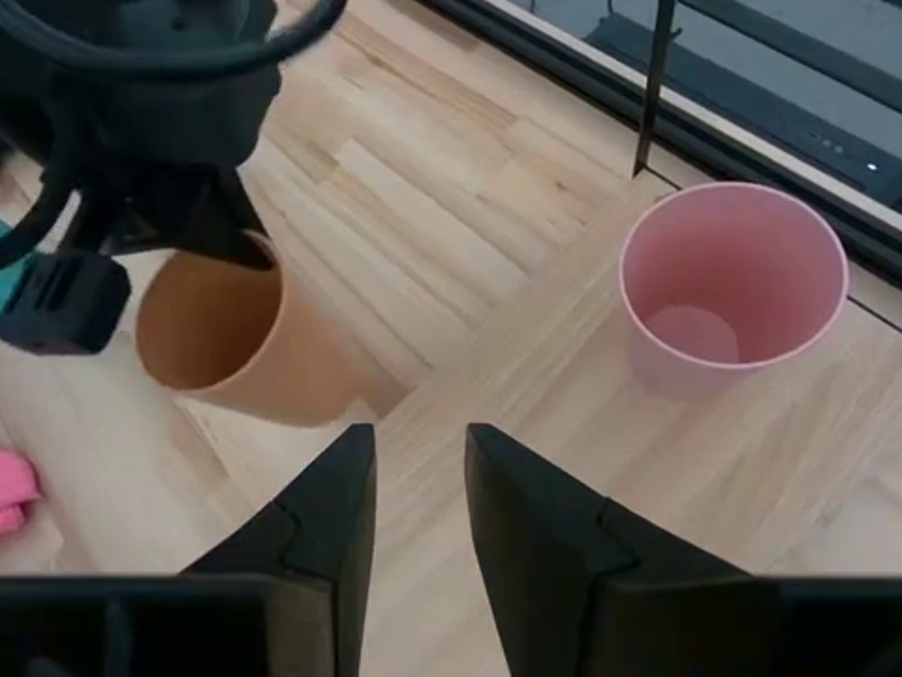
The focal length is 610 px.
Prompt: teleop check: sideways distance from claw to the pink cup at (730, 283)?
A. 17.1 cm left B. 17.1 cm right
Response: B

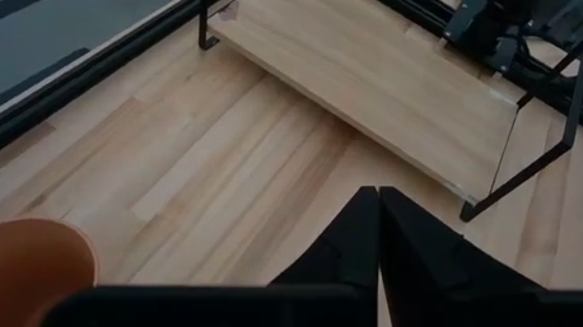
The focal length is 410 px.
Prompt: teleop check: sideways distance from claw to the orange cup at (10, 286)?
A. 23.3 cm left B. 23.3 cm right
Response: A

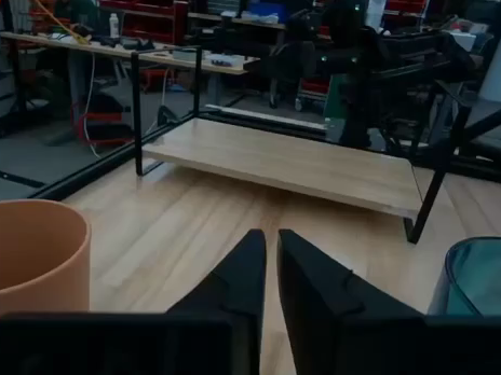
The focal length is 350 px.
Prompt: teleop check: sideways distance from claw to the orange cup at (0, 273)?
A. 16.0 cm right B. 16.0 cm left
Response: B

